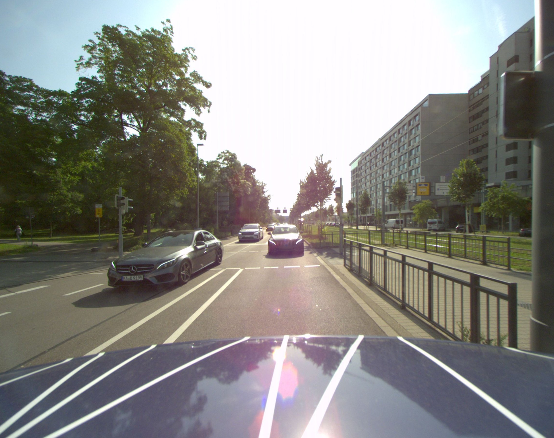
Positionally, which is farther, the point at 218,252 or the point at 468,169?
the point at 468,169

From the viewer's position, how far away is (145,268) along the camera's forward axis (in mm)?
5320

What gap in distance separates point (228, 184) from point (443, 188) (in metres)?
30.6

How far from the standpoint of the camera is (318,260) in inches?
363

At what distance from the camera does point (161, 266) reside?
5.44 metres

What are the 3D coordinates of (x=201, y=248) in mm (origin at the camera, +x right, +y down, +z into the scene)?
(-2372, 952, 7088)

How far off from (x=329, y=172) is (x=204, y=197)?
13.2 metres

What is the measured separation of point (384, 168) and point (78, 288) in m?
85.7

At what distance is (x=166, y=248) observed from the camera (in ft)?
25.4

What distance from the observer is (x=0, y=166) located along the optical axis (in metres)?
13.3

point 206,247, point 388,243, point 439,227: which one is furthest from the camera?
point 439,227

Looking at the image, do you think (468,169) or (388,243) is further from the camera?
(468,169)

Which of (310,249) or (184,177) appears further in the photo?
(184,177)

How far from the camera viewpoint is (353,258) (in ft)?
21.0

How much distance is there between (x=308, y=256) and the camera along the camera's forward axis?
10.5 m

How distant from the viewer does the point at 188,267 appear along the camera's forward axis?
6256 mm

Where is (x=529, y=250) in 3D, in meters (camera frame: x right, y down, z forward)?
(12.96, 1.63, 10.67)

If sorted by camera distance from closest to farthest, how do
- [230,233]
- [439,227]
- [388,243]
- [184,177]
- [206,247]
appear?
[206,247], [388,243], [184,177], [230,233], [439,227]

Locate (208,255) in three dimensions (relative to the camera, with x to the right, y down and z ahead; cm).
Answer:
(-232, 125, 765)

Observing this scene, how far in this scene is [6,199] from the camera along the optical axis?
107 ft

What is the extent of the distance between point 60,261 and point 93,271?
404 cm

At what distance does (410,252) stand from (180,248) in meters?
10.3

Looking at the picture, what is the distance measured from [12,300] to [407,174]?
74103mm
